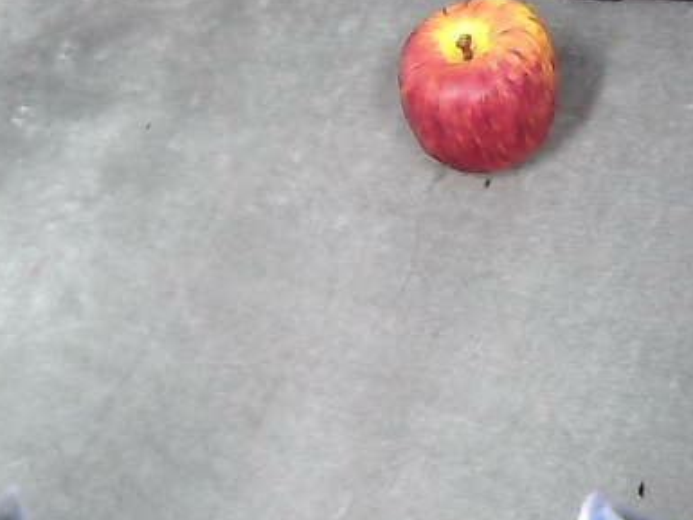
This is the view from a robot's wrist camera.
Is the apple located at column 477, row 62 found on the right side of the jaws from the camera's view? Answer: yes
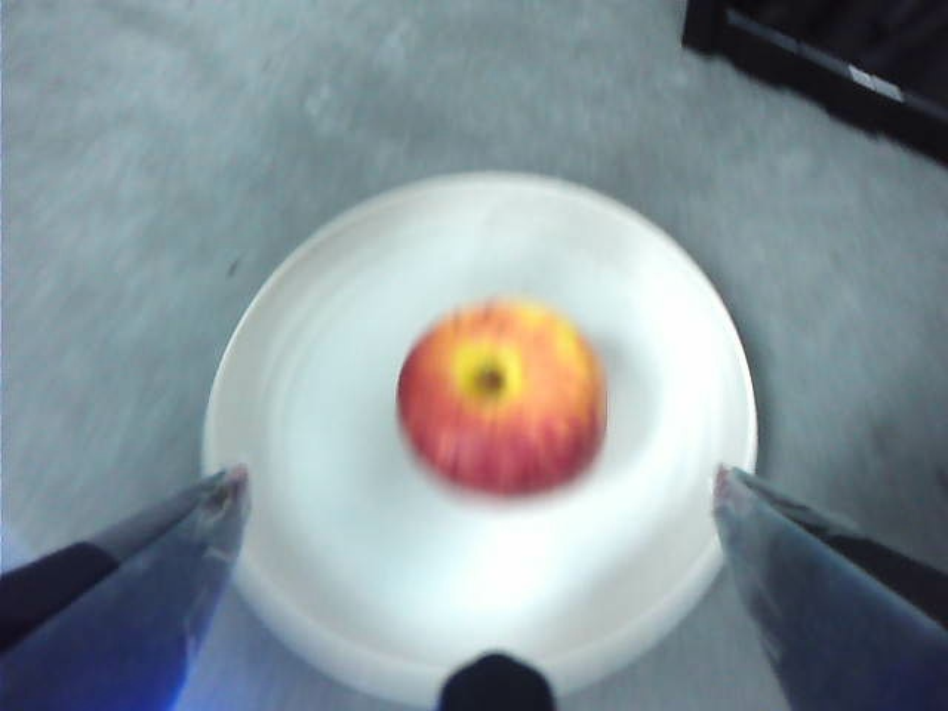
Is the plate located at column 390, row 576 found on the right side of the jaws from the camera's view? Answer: no
